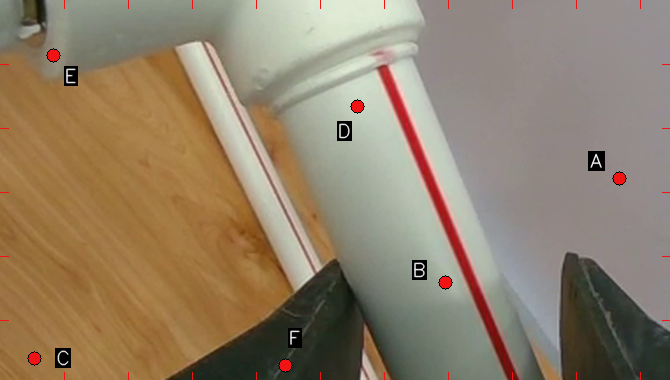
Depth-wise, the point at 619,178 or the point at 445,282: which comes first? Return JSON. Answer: {"value": "point at 445,282"}
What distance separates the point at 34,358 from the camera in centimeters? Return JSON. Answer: {"value_cm": 45.6}
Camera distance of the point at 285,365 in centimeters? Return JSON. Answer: {"value_cm": 9.5}
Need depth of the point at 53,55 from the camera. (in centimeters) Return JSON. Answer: {"value_cm": 10.3}
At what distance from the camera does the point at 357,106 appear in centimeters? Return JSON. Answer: {"value_cm": 11.4}
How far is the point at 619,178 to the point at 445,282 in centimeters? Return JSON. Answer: {"value_cm": 46.1}
